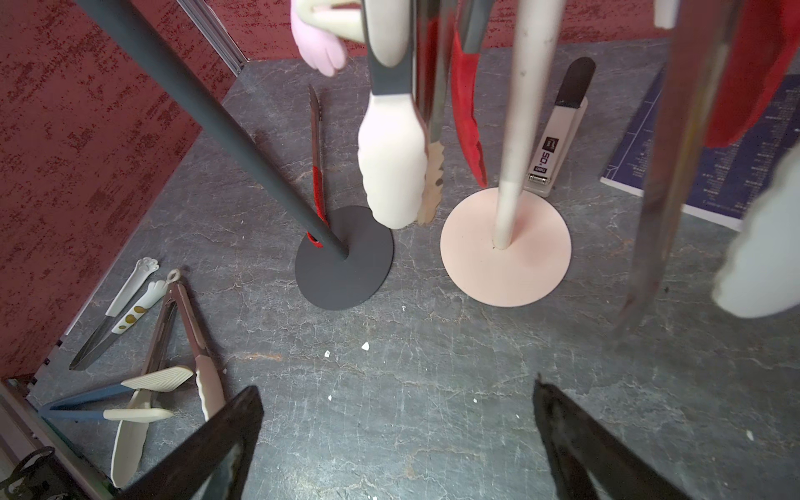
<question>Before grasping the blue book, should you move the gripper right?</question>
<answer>Yes</answer>
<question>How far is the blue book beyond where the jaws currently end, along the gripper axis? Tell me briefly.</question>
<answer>Around 0.217m forward.</answer>
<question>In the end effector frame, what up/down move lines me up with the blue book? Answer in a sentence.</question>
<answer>Move 0.017m up.</answer>
